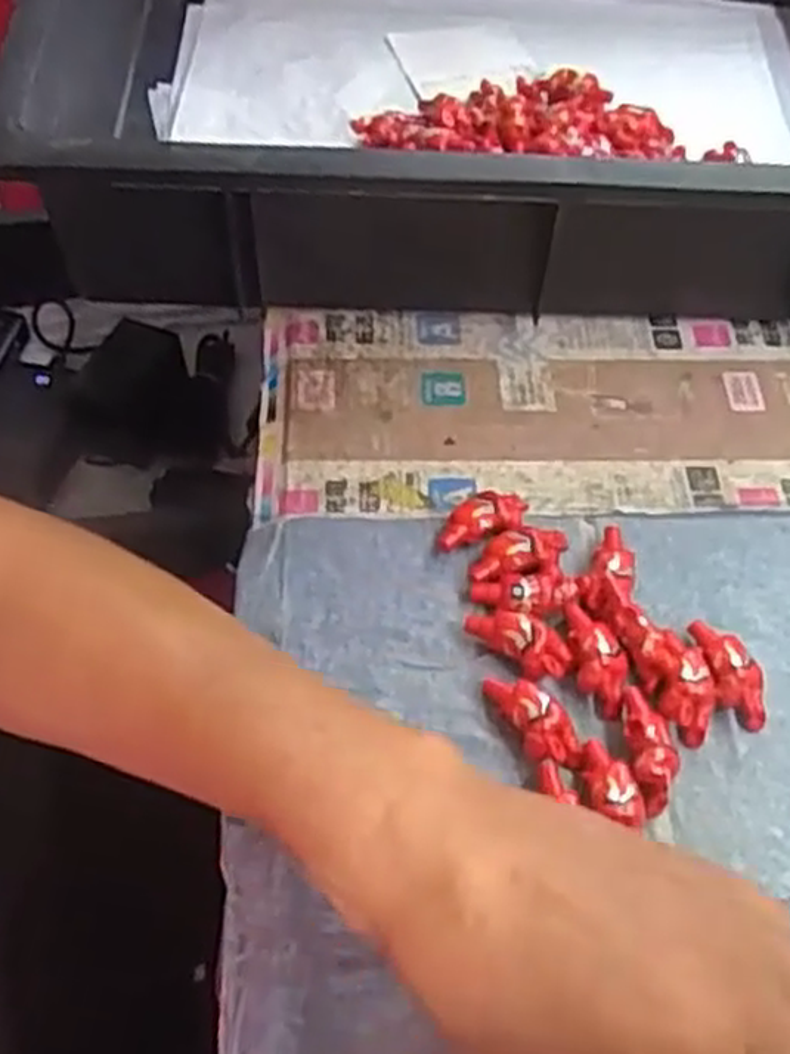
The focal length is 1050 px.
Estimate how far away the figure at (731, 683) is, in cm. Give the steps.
Endpoints: (706, 622), (753, 732)
True size ~ 4.3 cm
Apparent size = sqrt((753 - 706)**2 + (732 - 622)**2) = 120 px
Distance from the camera = focal length * true size / apparent size = 1050 * 4.3 / 120 = 37.6 cm
